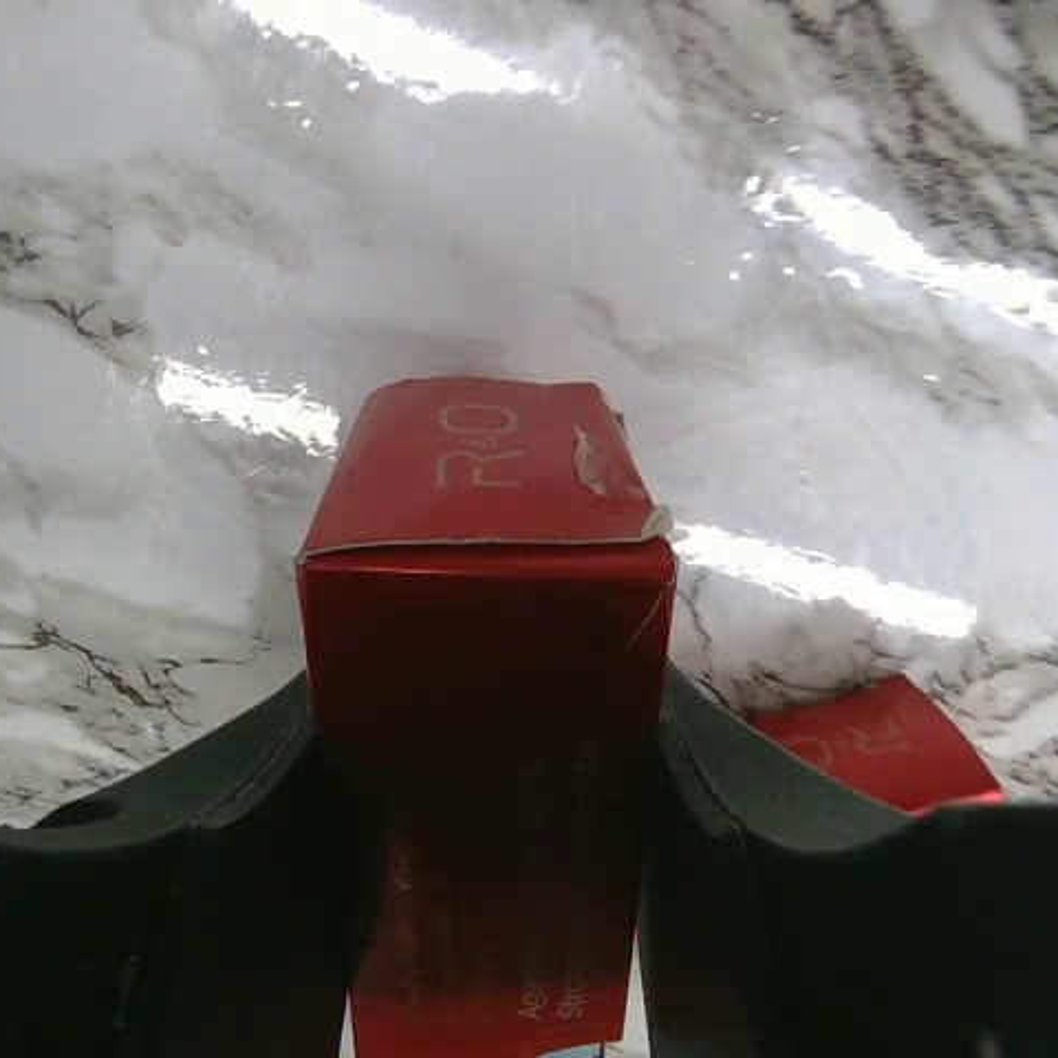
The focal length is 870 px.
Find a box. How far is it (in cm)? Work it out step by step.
Pixel: (488, 571)
Endpoints: (316, 717), (655, 717)
Size in pixels = 655 - 316 = 339 px
Real size ~ 3.7 cm
Depth = focal length * real size / size in pixels = 870 * 3.7 / 339 = 9.5 cm
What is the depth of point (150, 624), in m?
0.174
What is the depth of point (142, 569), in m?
0.169
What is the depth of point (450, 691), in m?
0.092
